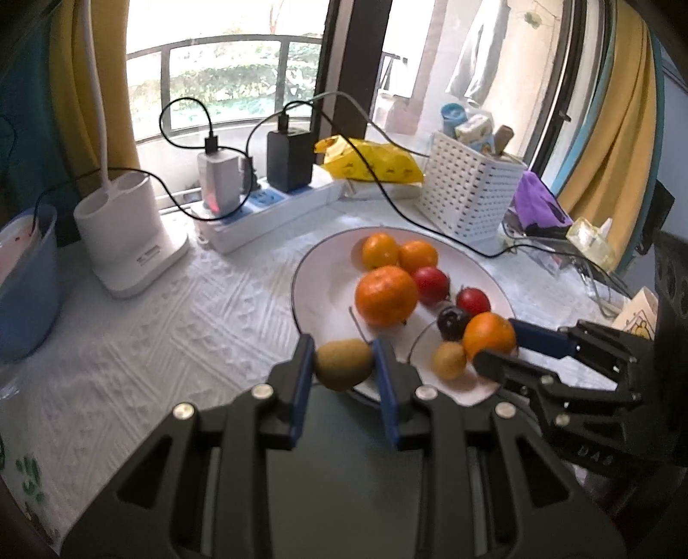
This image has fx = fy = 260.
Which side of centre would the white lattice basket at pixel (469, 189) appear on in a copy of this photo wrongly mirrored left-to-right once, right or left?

Left

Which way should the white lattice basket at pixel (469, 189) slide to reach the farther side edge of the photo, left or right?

Left

